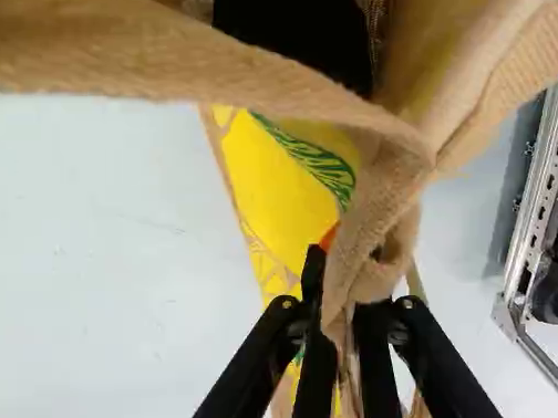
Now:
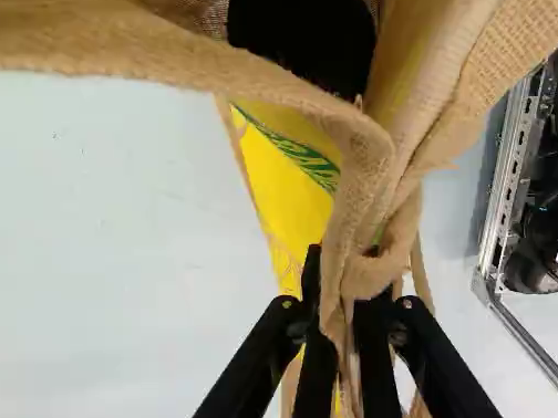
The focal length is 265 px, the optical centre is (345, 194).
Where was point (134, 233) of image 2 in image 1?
[95, 264]
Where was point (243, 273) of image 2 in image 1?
[229, 305]
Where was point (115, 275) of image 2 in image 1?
[76, 312]
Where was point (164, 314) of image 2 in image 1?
[136, 354]
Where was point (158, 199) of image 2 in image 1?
[123, 223]
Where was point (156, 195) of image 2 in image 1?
[120, 218]
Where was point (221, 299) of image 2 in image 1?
[204, 335]
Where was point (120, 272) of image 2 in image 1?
[81, 308]
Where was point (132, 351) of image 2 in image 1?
[101, 393]
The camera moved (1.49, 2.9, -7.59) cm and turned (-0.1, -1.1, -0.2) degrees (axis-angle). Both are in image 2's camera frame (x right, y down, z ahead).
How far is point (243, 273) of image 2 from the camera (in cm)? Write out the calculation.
Match in image 1: (229, 305)
Lens distortion: small
Corrected for the turn = (229, 305) rotated by (0.1, 1.1, 0.2) degrees = (235, 303)
Shift in y = 303 - 273 = 30 px
Pixels from centre = 303 - 194 = 109 px
Depth = (focal length * move down - pixels from centre * move ahead) / shift = (265 * 2.9 - 109 * (-7.59)) / 30 = (768.5 - (-827.31)) / 30 = 1595.81 / 30 = 53.2 cm
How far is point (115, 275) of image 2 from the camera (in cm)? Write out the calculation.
Match in image 1: (76, 312)
Lens distortion: too large to triangulate
Depth by eye ≈ 47.5 cm
